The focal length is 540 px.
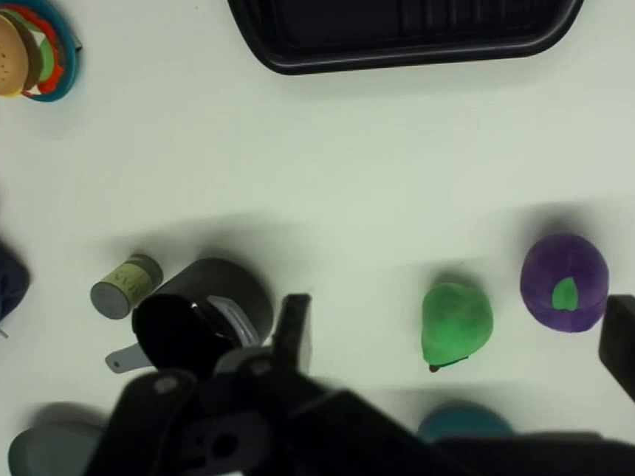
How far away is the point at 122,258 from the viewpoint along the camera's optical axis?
59.4 centimetres

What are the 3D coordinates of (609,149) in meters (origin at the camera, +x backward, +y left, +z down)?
(-0.397, -0.220, -0.067)

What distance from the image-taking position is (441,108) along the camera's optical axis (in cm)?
42.2

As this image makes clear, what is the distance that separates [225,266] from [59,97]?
0.22 metres

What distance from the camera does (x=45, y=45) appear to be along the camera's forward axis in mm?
480

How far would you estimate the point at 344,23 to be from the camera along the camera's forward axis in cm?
41.5

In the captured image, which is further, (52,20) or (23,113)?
(23,113)

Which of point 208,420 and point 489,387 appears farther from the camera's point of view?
point 489,387

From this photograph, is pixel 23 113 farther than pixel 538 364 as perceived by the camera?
Yes

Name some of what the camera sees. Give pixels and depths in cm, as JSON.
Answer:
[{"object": "green pear toy", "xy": [456, 320], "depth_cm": 43.9}]

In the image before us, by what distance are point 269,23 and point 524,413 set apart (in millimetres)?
433

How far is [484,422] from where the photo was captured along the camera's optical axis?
0.52 metres

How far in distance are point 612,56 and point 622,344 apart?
303 mm

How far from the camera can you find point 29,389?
747 mm

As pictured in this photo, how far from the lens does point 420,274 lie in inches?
19.42

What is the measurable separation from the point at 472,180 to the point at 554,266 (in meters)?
0.10

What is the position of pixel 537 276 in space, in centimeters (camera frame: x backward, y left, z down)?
(-39.9, -16.6, 2.9)

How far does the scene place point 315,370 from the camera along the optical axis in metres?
0.58
